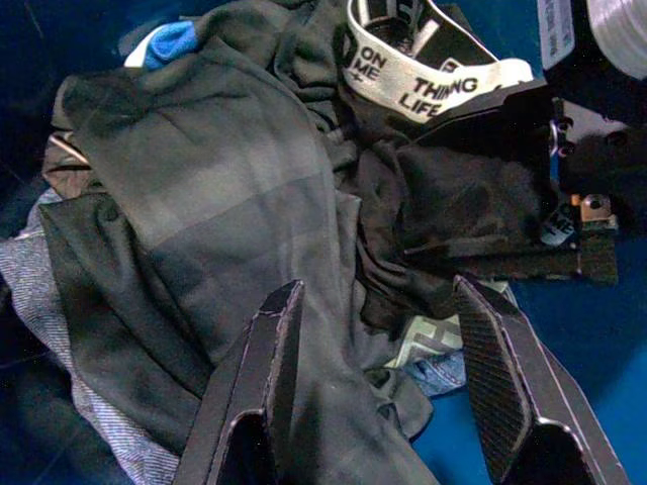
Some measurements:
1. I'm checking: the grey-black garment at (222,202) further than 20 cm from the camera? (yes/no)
no
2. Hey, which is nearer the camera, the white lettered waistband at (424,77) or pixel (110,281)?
pixel (110,281)
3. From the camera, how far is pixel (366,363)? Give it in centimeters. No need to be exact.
around 21 cm
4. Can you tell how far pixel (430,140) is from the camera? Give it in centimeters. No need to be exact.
around 20 cm
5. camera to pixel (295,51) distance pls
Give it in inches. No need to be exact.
around 8 in
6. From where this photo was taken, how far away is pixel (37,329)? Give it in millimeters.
around 157 mm
